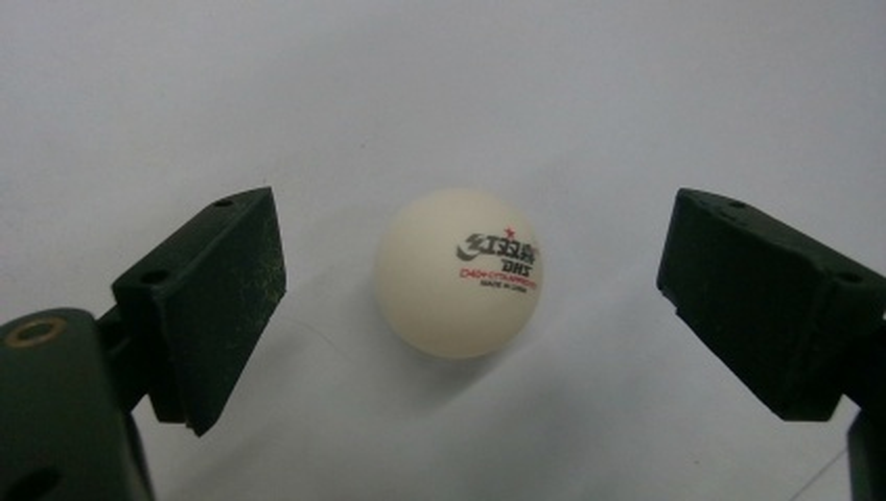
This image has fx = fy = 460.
Planning a pinch grasp: is the white ball at (460, 259) narrower than the 0.02 metres finger gap? no
Camera-to-white ball at (460, 259) range (m)? The z-distance from the camera to the white ball at (460, 259) is 0.087 metres.
